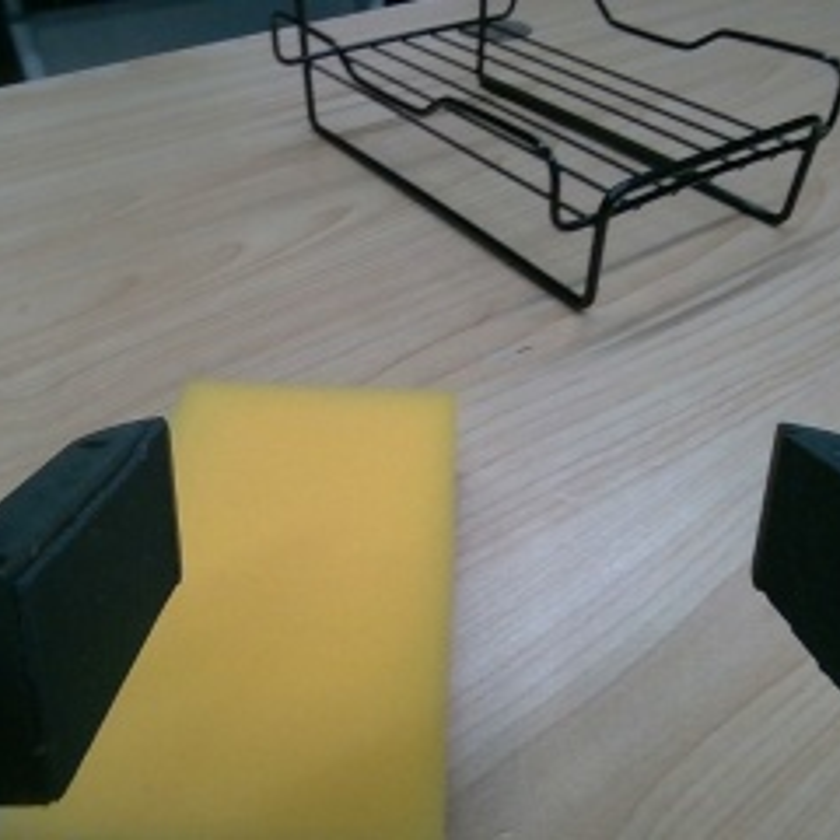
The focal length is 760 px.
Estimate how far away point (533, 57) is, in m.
0.451
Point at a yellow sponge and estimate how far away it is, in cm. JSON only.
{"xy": [274, 733], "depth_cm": 12.4}
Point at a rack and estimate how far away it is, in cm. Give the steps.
Pixel: (589, 138)
Edges: (307, 93), (796, 200)
Apparent size = √((796 − 307)² + (200 − 93)²) = 501 px
Real size ≈ 25.1 cm
Distance = focal length × real size / apparent size = 760 × 25.1 / 501 = 38.1 cm
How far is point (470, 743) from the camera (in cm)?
15.4
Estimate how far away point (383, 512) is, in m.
0.159
